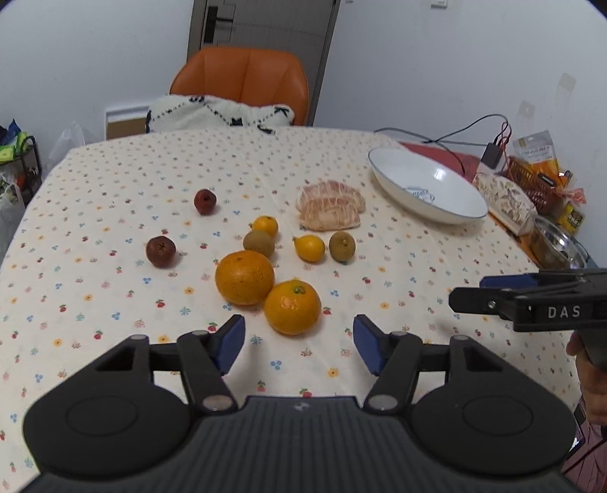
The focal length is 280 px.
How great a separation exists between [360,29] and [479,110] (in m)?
0.92

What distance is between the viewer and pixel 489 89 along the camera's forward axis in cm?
72.4

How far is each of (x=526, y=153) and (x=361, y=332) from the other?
913 millimetres

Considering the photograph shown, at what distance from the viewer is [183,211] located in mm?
285

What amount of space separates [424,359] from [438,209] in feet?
0.91

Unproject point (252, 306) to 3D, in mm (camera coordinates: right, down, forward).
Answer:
(-37, 41, 212)

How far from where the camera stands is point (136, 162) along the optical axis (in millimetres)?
354

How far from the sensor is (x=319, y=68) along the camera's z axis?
5.259ft

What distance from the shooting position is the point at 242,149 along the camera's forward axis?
17.04 inches

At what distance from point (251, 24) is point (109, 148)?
56.59 inches

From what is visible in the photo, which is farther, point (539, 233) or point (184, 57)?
point (184, 57)

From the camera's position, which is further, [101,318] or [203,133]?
[203,133]

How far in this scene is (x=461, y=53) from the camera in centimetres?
76.6

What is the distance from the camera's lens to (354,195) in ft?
1.12

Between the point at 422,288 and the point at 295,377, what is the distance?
159 mm

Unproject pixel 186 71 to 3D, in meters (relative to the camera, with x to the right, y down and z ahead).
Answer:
(-0.389, -0.619, 0.757)

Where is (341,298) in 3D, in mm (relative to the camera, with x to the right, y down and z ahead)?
(34, 38, 234)

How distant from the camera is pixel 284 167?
1.318 ft

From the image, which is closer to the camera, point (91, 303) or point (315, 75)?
point (91, 303)

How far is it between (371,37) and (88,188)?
5.071 feet

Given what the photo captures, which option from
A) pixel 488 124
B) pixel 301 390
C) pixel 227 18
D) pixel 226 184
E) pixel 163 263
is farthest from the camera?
pixel 227 18

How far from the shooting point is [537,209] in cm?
59.0

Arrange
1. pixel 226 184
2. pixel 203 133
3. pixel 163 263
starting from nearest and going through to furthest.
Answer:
pixel 163 263 < pixel 226 184 < pixel 203 133
